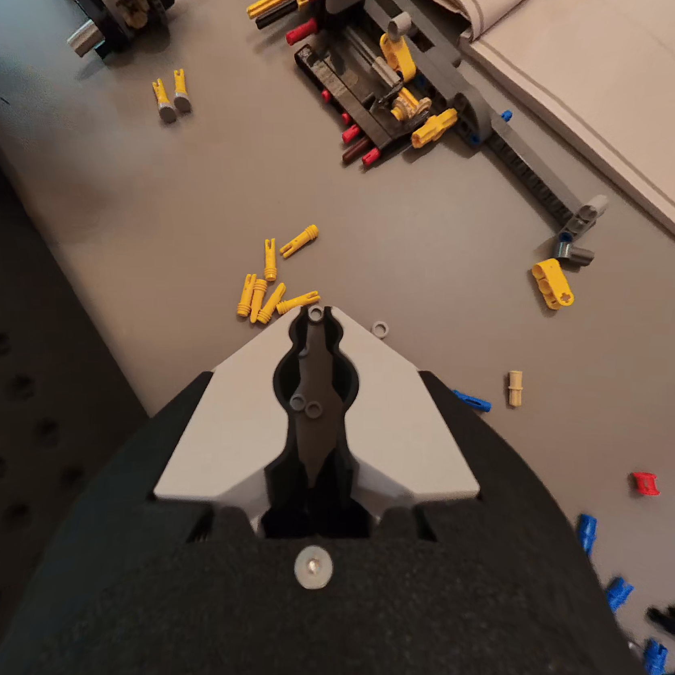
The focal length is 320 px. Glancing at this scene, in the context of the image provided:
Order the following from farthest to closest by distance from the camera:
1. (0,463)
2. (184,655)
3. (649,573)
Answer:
(649,573) → (0,463) → (184,655)

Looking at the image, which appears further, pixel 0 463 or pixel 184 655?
pixel 0 463

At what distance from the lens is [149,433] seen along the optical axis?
73 mm

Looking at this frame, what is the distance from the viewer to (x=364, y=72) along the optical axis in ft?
0.565

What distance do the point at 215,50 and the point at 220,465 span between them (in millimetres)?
210

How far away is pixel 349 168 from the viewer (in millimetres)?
166

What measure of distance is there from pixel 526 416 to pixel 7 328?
227 millimetres

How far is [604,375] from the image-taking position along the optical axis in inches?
6.18

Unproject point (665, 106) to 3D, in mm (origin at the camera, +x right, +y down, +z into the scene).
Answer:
(162, -115, 173)

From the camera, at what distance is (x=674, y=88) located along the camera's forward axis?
174mm

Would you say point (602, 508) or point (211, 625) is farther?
point (602, 508)

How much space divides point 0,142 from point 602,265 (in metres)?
0.306

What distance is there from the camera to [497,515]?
0.201ft

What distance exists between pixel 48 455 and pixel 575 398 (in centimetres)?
22.5

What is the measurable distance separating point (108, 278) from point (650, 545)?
27.3 cm

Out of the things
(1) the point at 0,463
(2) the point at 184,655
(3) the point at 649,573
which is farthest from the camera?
(3) the point at 649,573

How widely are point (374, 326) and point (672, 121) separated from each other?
0.180 m

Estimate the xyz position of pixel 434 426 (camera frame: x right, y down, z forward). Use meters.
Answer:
(0.023, 0.021, 0.079)

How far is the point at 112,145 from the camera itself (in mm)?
161

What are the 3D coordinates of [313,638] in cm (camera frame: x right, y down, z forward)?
(-0.3, 3.9, 4.2)

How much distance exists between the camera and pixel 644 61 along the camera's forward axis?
0.175 meters

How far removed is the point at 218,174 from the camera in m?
0.162

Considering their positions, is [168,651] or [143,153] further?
[143,153]
